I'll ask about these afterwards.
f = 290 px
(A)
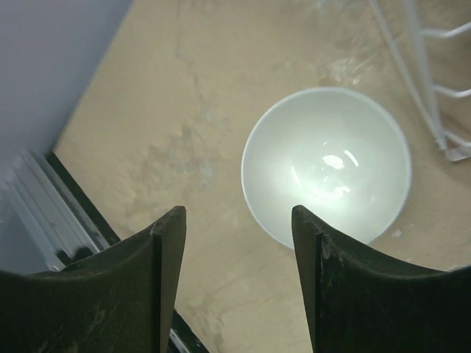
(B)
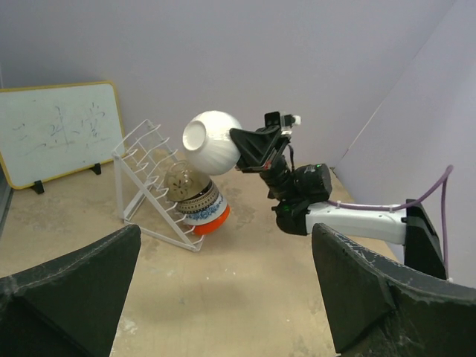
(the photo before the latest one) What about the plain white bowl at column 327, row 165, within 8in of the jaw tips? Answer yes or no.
yes
